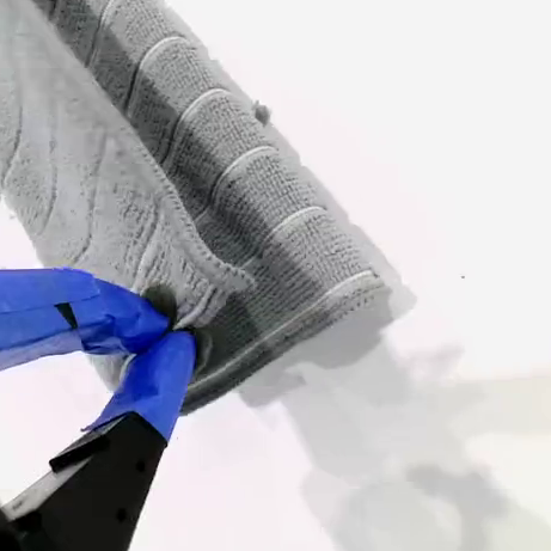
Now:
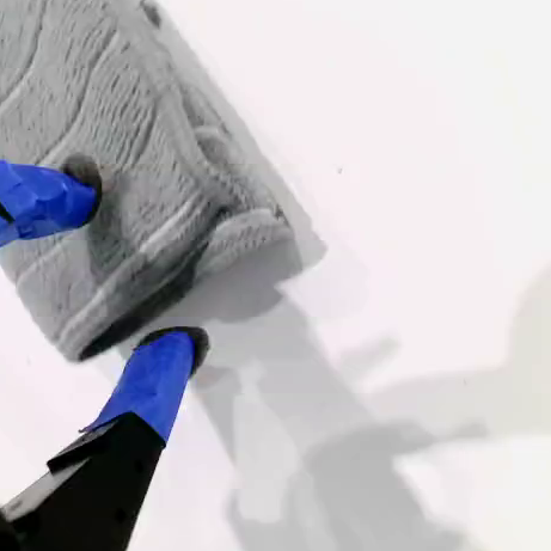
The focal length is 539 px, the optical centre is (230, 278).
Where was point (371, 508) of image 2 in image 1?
out of view
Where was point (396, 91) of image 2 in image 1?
[523, 223]
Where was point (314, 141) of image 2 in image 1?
[447, 261]
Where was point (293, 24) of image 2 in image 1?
[426, 167]
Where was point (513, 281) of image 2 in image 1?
out of view
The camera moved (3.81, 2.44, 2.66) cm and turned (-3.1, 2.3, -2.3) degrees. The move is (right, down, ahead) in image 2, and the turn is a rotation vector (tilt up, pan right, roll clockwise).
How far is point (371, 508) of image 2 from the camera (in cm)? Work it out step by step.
Same point in image 1: out of view, so can't triangulate
Depth ≈ 15.5 cm
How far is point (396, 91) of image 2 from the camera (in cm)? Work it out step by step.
Same point in image 1: (523, 223)
Lens distortion: small
With the camera's turn undone = (523, 223) rotated by (3.1, -2.3, 2.3) degrees = (500, 206)
Parallax in y = 206 − 91 = 115 px
Pixels from centre = 206 − 278 = -72 px
Depth = (focal length × move down − pixels from centre × move ahead) ÷ parallax = (539 × 2.44 − (-72) × 2.66) ÷ 115 = (1315.16 − (-191.52)) ÷ 115 = 1506.68 ÷ 115 = 13.1 cm
